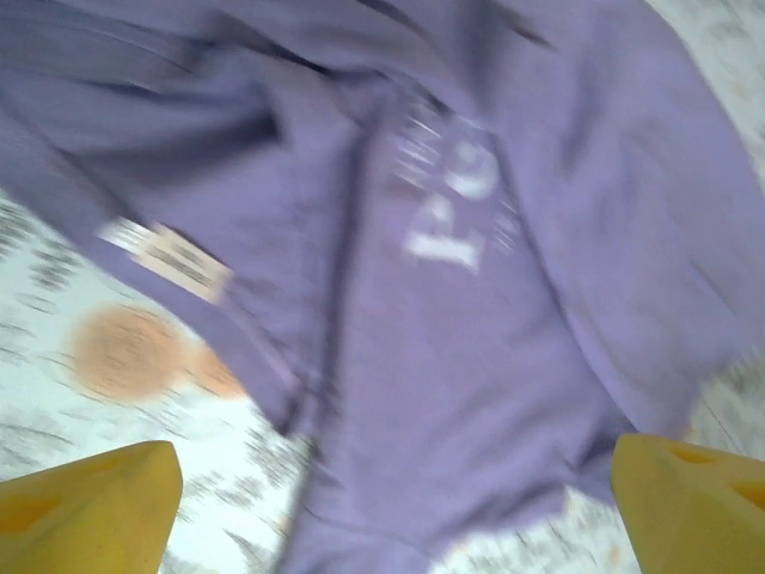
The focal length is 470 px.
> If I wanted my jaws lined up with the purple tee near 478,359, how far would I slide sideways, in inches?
Right: 2.0 in
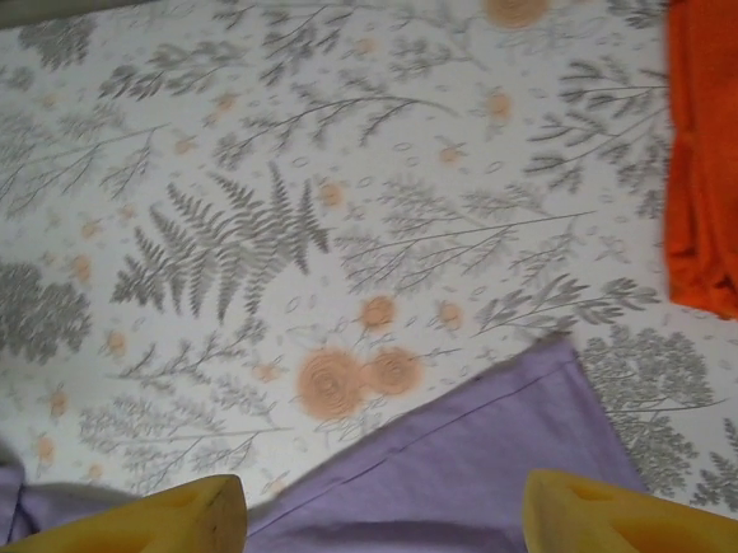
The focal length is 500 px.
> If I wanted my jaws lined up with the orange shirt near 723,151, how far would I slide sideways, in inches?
Right: 7.4 in
